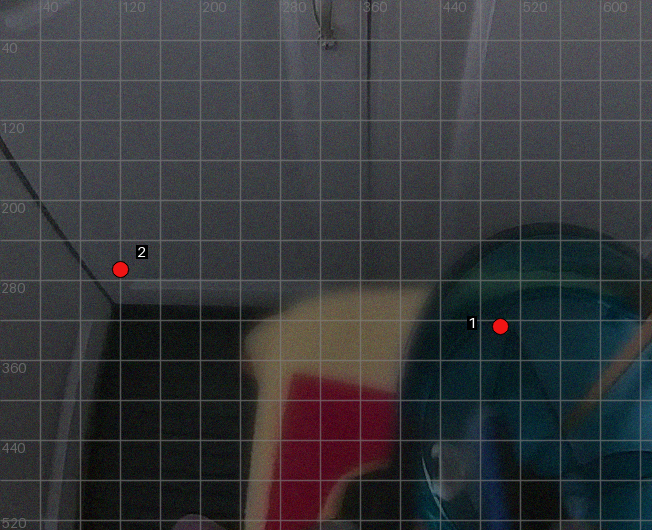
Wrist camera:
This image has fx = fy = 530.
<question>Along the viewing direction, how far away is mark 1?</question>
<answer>Mark 1 sits about 7.3 inches away.</answer>
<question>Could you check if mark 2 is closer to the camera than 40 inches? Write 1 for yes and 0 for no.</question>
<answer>1</answer>
